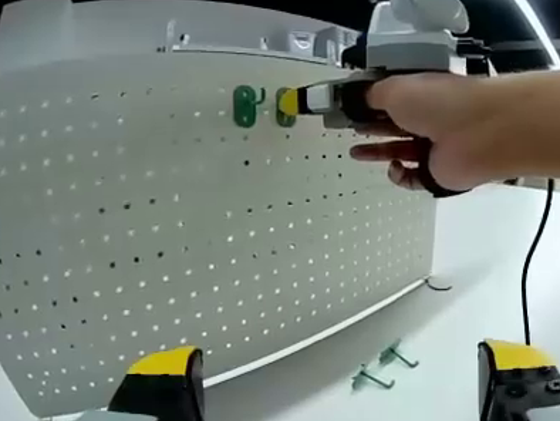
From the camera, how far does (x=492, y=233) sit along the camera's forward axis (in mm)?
742

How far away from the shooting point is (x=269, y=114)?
317 mm

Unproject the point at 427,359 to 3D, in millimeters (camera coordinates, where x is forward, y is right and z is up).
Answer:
(325, 184, -198)

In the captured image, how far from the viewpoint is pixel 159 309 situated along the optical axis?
28.9 cm

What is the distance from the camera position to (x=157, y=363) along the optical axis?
3.66 inches

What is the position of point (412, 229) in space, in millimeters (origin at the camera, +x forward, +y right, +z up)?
(484, 229, -34)

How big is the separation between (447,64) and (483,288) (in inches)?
18.85

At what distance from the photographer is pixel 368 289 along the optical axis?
0.45m

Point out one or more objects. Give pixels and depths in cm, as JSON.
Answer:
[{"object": "white perforated mounting plate", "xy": [164, 232], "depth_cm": 28.2}]

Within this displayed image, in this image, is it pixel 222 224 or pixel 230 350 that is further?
pixel 230 350

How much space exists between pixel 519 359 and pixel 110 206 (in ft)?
1.00

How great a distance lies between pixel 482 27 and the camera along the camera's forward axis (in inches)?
114.13

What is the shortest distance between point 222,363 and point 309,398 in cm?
11.3

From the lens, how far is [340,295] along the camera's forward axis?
417mm

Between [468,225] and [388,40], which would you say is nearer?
[388,40]

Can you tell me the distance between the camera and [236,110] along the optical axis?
29.7 centimetres

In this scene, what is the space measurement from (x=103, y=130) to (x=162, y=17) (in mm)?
2793

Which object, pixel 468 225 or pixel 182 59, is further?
pixel 468 225
